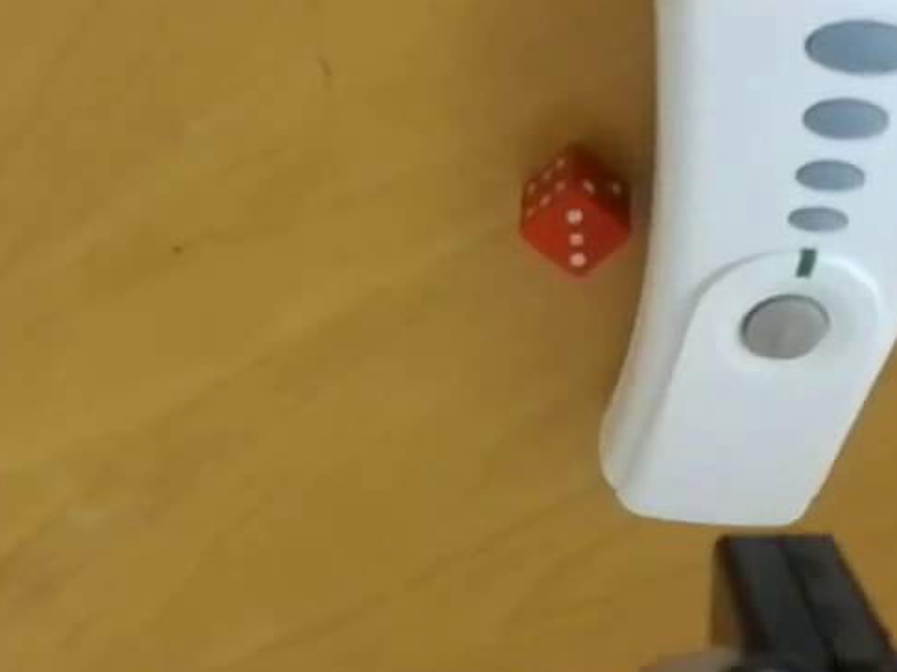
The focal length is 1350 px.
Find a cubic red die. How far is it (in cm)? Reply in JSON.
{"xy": [576, 209], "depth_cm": 24.5}
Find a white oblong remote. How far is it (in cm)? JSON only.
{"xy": [816, 196], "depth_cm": 21.9}
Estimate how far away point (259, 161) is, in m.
0.254
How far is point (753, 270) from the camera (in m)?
0.229
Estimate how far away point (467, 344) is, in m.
0.288
